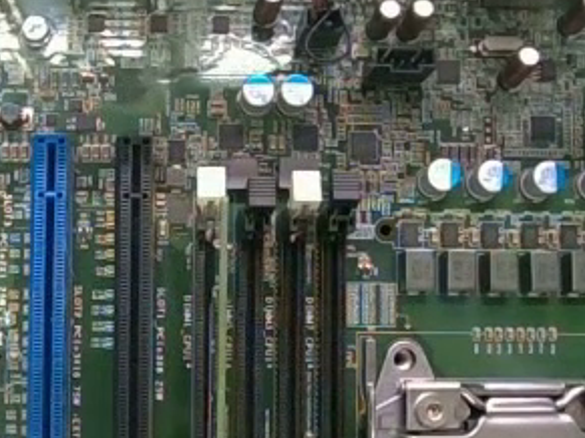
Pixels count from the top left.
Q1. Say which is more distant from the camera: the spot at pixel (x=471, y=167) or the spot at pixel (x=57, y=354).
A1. spot at pixel (x=471, y=167)

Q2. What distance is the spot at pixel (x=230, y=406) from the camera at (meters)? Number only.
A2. 0.191

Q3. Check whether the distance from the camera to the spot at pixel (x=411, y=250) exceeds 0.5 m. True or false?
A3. False

